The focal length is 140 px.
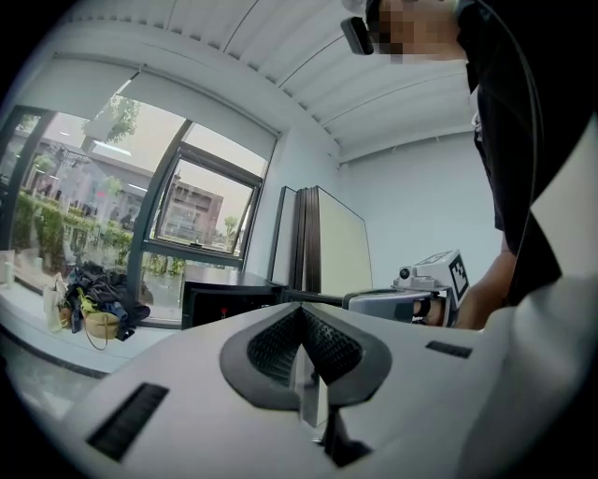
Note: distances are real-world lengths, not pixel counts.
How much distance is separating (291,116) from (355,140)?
94.0cm

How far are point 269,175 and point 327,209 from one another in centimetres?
71.0

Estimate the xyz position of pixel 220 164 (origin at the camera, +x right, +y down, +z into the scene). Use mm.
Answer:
(-729, -669, 1106)

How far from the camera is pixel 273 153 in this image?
1.412 meters

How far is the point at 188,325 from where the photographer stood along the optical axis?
320mm

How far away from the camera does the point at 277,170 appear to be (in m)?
1.258

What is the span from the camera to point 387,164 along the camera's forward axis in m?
1.486

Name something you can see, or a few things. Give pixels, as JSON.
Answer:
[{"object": "window", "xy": [105, 243]}]

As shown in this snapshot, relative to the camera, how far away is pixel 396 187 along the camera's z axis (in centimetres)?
137.3

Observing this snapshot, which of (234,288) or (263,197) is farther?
(263,197)

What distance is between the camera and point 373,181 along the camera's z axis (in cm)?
159.1

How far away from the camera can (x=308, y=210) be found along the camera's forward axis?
1.062 metres

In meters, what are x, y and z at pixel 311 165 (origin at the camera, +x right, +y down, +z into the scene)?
(0.142, -0.834, 1.521)

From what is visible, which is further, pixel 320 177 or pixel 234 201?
pixel 320 177

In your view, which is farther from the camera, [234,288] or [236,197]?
[236,197]

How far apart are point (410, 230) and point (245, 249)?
165.8cm

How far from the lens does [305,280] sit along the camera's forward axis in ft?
3.058

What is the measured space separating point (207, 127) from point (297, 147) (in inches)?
36.07
